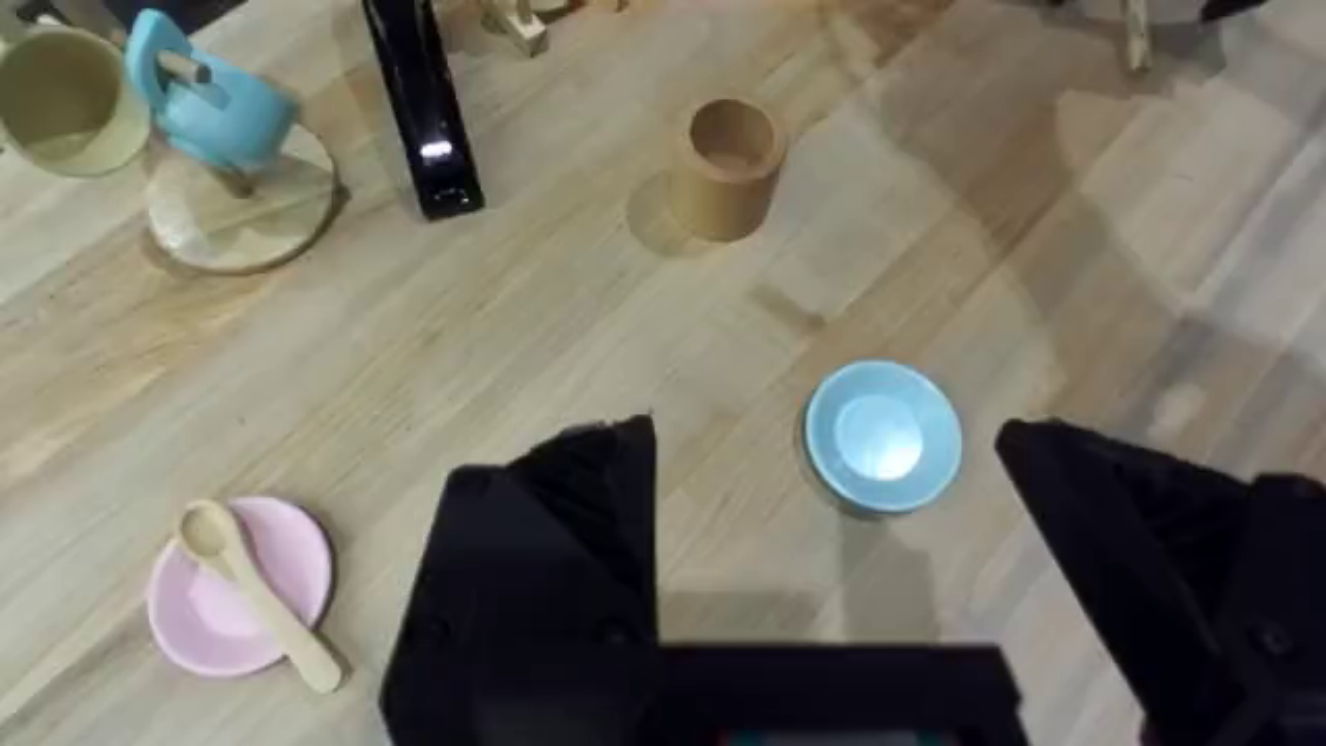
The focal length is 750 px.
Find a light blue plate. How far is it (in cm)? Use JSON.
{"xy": [881, 417], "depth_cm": 39.2}
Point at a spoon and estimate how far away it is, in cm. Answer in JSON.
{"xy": [210, 535], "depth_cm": 34.3}
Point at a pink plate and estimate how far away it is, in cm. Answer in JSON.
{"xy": [210, 633], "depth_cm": 33.7}
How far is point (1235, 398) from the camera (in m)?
0.410
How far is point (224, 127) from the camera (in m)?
0.318
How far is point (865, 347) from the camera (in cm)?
41.1
